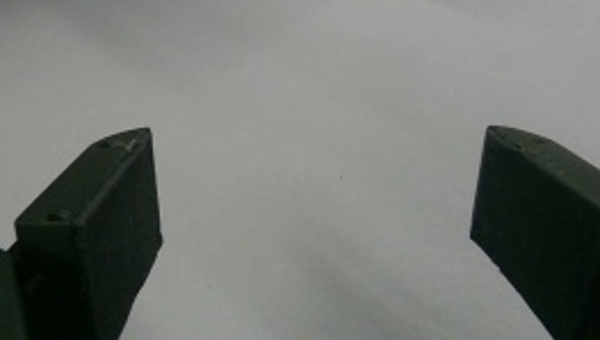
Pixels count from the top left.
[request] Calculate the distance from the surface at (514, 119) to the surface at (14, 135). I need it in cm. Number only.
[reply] 20.8
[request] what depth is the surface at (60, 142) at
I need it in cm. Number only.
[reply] 20.9
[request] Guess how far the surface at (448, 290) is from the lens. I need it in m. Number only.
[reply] 0.151
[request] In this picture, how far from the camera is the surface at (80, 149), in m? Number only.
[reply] 0.204
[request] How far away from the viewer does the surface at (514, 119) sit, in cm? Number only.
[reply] 18.8
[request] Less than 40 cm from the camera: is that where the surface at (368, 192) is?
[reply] yep
